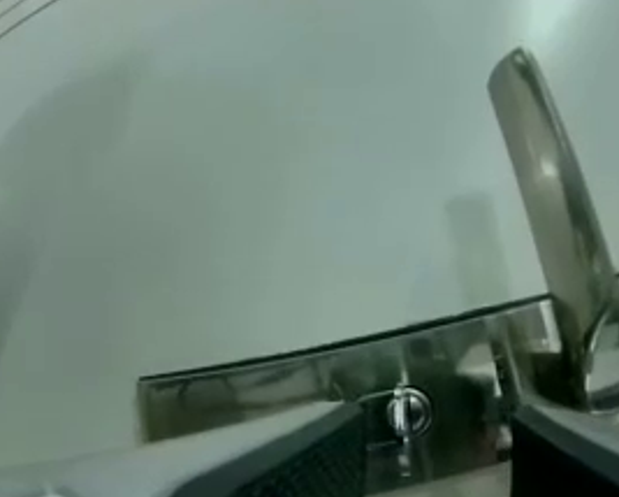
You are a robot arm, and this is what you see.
Please report the distance between the lens and the spot at pixel (x=188, y=421). Answer in meters. Round it. Number only.
0.17
What is the Euclidean distance between the spot at pixel (x=404, y=277) and the spot at pixel (x=188, y=421) (meters)? Round it. Number only.
0.13
How far back from the lens is the spot at pixel (x=265, y=203) (meters)? Round it. Number only.
0.19
Give me the range from the camera to the spot at pixel (x=121, y=344). Answer in meters. Round it. Number only.
0.20
Estimate the camera's range to the spot at pixel (x=339, y=193). Answer in meters. Round it. Number only.
0.18
Give the depth of the spot at pixel (x=448, y=75) relative to the camera. Answer in meters. Round it. Number only.
0.18
what is distance of the spot at pixel (x=404, y=277) to the camera
Answer in meters. Round it. Number only.
0.16
